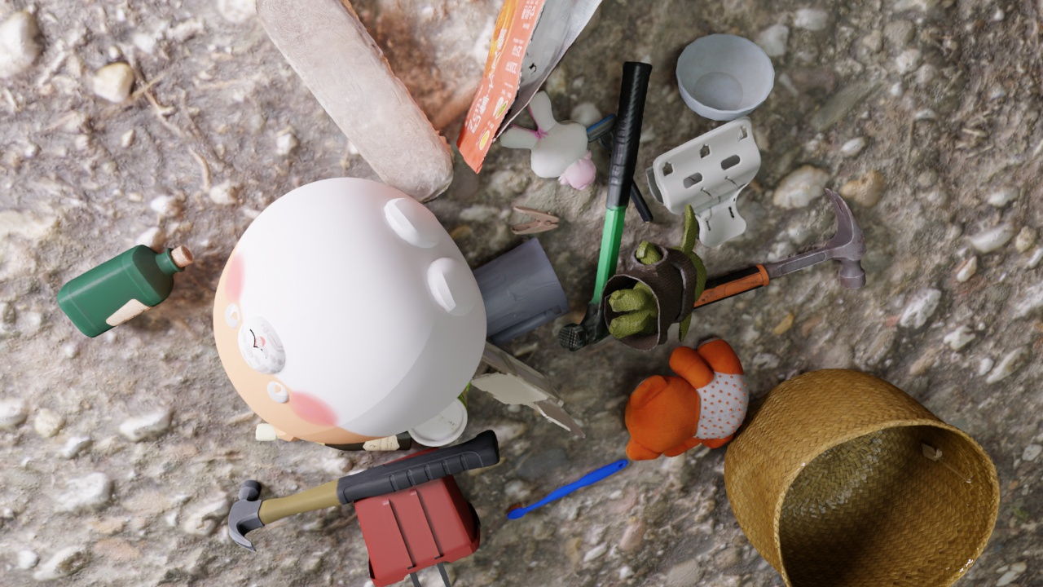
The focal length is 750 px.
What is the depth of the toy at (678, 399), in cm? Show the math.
Endpoints: (625, 406), (747, 406)
True span ≈ 16.0 cm
Apparent span = 747 − 625 = 122 px
Depth = focal length × true span ÷ apparent span = 750 × 16.0 ÷ 122 = 98.4 cm
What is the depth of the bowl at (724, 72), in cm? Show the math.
Endpoints: (675, 77), (774, 77)
True span ≈ 11.0 cm
Apparent span = 774 − 675 = 99 px
Depth = focal length × true span ÷ apparent span = 750 × 11.0 ÷ 99 = 83.3 cm
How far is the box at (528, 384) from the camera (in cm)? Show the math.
Endpoints: (478, 372), (584, 434)
True span ≈ 14.2 cm
Apparent span = √((584 − 478)² + (434 − 372)²) = 123 px
Depth = focal length × true span ÷ apparent span = 750 × 14.2 ÷ 123 = 86.6 cm
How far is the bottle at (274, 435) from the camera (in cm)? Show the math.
Endpoints: (254, 433), (411, 444)
True span ≈ 19.2 cm
Apparent span = √((411 − 254)² + (444 − 433)²) = 157 px
Depth = focal length × true span ÷ apparent span = 750 × 19.2 ÷ 157 = 91.7 cm
